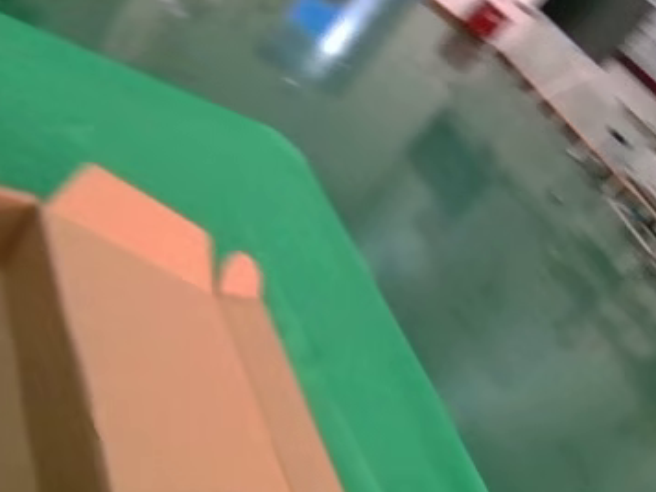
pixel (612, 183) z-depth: 5.54 meters.
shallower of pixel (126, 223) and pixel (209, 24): Pixel (126, 223).
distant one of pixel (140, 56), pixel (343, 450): Pixel (140, 56).
